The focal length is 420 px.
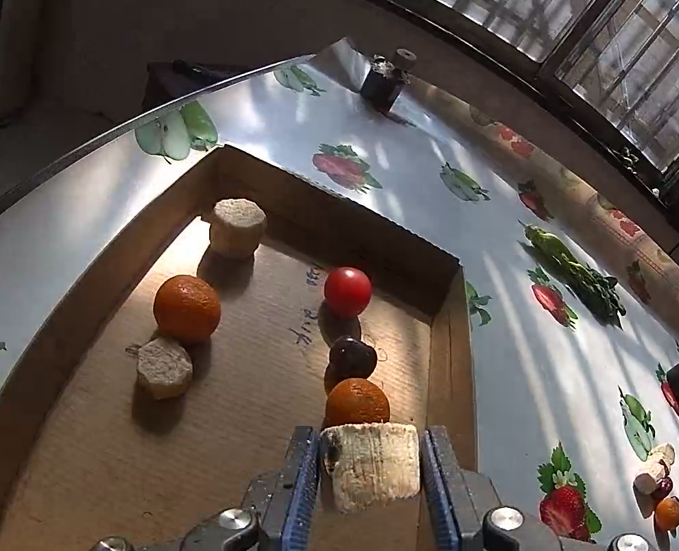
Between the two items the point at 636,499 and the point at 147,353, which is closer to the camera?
the point at 147,353

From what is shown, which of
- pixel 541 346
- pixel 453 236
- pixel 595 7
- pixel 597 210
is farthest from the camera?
pixel 595 7

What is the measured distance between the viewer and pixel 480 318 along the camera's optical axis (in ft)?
1.104

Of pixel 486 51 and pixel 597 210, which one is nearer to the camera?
pixel 597 210

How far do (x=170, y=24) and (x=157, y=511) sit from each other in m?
1.552

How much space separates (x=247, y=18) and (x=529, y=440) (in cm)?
138.7

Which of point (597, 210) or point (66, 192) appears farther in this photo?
point (597, 210)

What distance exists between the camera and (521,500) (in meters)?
0.223

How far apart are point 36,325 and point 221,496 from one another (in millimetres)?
126

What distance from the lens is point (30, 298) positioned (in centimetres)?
17.7

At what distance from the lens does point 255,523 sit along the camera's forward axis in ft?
0.237

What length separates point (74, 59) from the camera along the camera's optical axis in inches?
52.44

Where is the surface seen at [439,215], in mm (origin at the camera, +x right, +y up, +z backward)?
(104, 64, -431)

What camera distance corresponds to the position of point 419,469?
0.105m

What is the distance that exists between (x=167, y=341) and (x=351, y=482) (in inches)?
4.84

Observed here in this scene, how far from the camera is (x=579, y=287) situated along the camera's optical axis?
47.4 centimetres

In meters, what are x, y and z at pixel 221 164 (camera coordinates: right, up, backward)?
(-0.085, 0.081, -0.289)

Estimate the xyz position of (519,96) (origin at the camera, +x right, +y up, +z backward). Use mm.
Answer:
(524, 556, -1108)

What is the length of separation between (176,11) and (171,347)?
147.2 centimetres

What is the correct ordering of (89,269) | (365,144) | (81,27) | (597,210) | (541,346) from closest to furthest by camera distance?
(89,269), (541,346), (365,144), (597,210), (81,27)

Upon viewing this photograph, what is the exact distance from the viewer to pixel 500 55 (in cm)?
116.6

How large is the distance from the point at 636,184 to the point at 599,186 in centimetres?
14.1

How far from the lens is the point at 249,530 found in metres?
0.070
